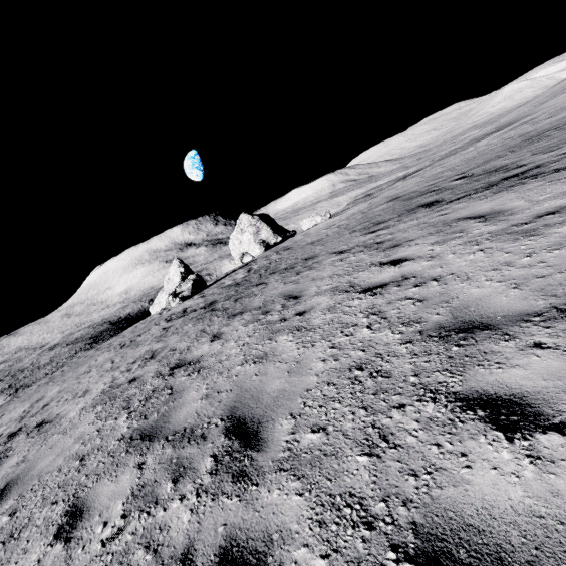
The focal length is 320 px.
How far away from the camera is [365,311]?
15.2ft

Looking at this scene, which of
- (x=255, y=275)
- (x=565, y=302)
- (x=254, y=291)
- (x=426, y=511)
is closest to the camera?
(x=426, y=511)

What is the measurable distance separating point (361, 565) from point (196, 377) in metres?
4.19

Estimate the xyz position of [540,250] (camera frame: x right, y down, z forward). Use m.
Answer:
(3.13, -0.39, 3.89)

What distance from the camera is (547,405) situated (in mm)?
2036

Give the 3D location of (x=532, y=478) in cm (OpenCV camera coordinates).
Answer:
(135, 106, 170)

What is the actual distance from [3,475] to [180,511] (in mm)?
4966

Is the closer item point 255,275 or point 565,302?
point 565,302

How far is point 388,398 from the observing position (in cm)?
278

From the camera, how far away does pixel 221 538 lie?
88.7 inches

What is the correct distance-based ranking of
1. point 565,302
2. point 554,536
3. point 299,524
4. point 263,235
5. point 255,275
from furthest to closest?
point 263,235
point 255,275
point 565,302
point 299,524
point 554,536

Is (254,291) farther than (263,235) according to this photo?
No

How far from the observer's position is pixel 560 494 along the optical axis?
1.58 m

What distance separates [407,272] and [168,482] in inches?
172

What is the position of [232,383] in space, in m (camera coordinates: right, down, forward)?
(-0.72, 1.44, 4.55)

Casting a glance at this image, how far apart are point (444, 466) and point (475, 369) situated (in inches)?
37.2

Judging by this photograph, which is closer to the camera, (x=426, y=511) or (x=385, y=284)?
(x=426, y=511)

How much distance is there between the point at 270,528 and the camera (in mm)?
2149

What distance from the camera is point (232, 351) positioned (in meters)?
5.79

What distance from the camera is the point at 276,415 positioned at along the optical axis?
3334 millimetres

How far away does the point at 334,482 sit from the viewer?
88.9 inches

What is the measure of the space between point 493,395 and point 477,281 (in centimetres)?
202

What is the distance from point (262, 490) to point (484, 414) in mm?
1733
